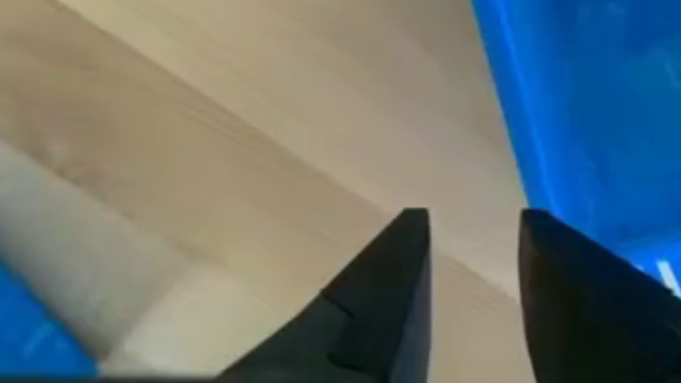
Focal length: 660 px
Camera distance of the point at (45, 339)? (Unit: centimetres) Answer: 21
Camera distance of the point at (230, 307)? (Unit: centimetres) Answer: 21
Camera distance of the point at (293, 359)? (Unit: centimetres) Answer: 6
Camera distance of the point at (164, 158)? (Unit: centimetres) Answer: 19
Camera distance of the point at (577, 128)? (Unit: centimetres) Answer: 16
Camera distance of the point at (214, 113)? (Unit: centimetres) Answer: 18
